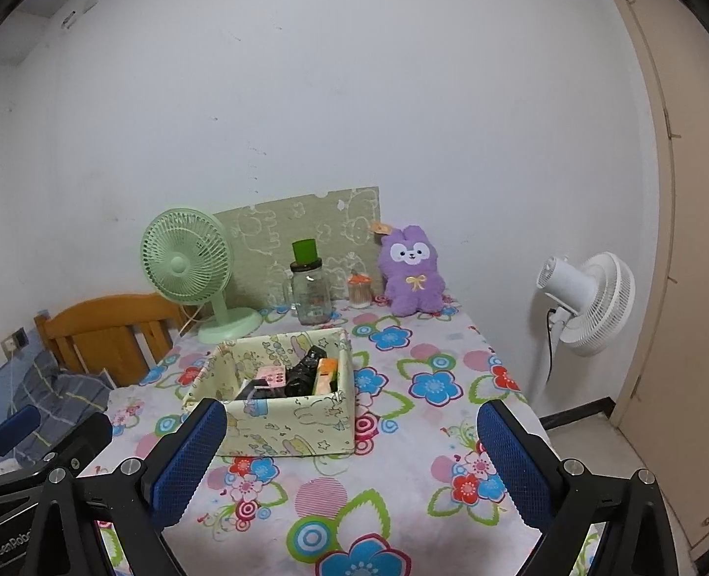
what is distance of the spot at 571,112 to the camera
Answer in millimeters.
Roughly 626 millimeters from the viewpoint.
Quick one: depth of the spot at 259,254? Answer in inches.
Close to 30.5 inches.
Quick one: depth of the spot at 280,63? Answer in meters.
0.601 meters from the camera.
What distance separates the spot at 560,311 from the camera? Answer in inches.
It's about 25.8 inches away.
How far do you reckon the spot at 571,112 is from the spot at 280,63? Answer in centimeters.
Approximately 83.5 centimeters.
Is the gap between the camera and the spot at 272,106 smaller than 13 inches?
no
